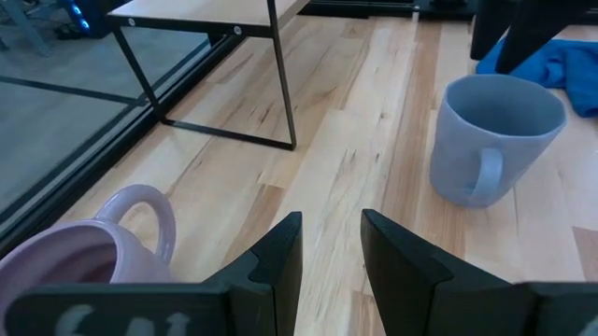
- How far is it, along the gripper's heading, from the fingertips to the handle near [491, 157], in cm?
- 11.6 cm forward.
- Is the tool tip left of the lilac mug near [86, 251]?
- No
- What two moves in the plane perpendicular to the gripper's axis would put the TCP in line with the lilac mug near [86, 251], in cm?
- Shift 15.0 cm left and 6.0 cm down.
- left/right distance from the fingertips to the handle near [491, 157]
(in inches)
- Looks like 5.1 in right.
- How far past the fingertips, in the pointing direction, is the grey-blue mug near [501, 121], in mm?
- 187 mm from the fingertips.
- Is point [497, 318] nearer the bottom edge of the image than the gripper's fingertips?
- Yes.
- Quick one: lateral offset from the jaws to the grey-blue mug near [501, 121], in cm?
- Something like 17.7 cm right.
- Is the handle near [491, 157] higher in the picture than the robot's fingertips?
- Yes.
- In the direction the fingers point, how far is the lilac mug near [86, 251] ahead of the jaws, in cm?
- 6.8 cm in the pointing direction.
